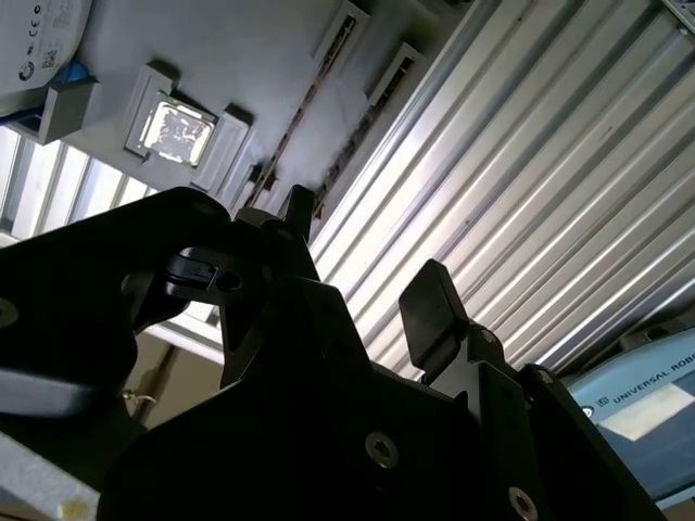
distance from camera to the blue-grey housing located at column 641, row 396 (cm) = 34.0
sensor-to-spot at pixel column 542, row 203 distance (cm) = 29.5
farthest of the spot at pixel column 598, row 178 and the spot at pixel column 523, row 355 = spot at pixel column 523, row 355
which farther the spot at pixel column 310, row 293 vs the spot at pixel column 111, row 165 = spot at pixel column 111, row 165
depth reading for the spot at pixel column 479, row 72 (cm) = 25.2
